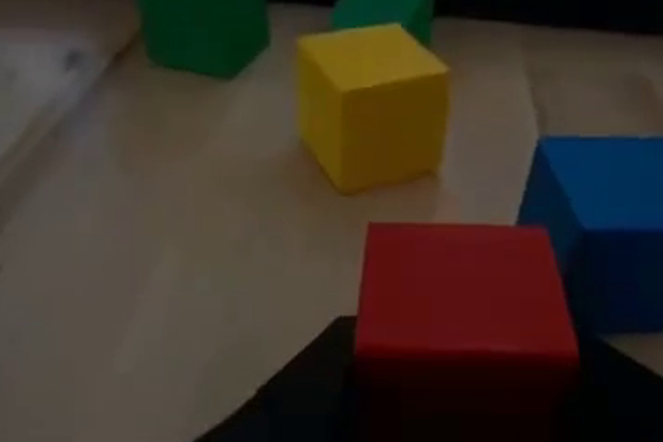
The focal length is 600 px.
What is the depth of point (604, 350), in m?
0.090
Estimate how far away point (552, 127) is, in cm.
17.9
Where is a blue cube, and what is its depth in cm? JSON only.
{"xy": [624, 231], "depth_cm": 9.8}
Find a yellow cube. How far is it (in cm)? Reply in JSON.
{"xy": [374, 103], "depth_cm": 14.0}
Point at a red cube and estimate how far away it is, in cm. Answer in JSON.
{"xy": [467, 307], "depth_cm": 8.5}
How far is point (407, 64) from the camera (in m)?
0.145
